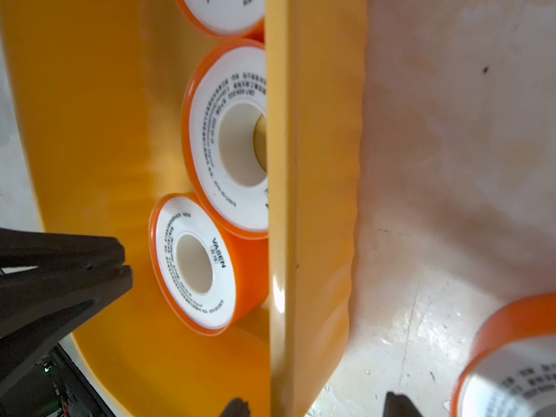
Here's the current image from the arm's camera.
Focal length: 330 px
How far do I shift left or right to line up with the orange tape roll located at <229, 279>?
Left 4.3 cm.
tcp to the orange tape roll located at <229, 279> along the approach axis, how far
6.5 cm.
